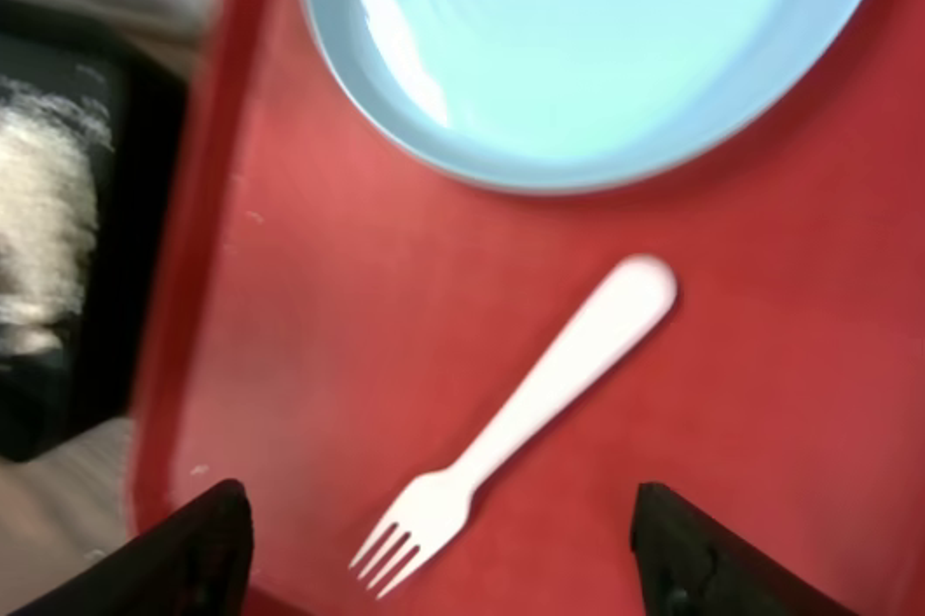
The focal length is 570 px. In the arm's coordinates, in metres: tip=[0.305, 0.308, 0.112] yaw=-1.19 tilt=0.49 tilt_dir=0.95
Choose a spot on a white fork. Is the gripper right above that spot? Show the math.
White fork: at (534, 407)
Where the gripper would land: (528, 392)
Error right in the image ~ 0.002 m
Error up in the image ~ -0.005 m
Image right, in the arm's axes = (cos(yaw), sin(yaw)) = (cos(-1.19), sin(-1.19)) = (0.372, -0.928)
Image up, in the arm's axes = (-sin(yaw), cos(yaw)) = (0.928, 0.372)
Move = error right * image right + error up * image up = 0.002 * (0.372, -0.928) + (-0.005) * (0.928, 0.372) = (-0.004, -0.004) m
New position = tip + move = (0.305, 0.308) + (-0.004, -0.004) = (0.301, 0.304) m
Length of the move = sqrt((-0.004)**2 + (-0.004)**2) = 0.006 m
Lined up (within 0.02 m)? 0.006 < 0.02, so yes
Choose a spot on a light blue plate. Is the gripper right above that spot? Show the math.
Light blue plate: at (589, 75)
Where the gripper would land: (528, 392)
Error right in the image ~ 0.020 m
Error up in the image ~ 0.111 m
Image right, in the arm's axes = (cos(yaw), sin(yaw)) = (cos(-1.19), sin(-1.19)) = (0.372, -0.928)
Image up, in the arm's axes = (-sin(yaw), cos(yaw)) = (0.928, 0.372)
Move = error right * image right + error up * image up = 0.020 * (0.372, -0.928) + 0.111 * (0.928, 0.372) = (0.110, 0.023) m
New position = tip + move = (0.305, 0.308) + (0.110, 0.023) = (0.415, 0.331) m
Length of the move = sqrt(0.110**2 + 0.023**2) = 0.112 m
Lined up (within 0.02 m)? 0.112 >= 0.02, so no
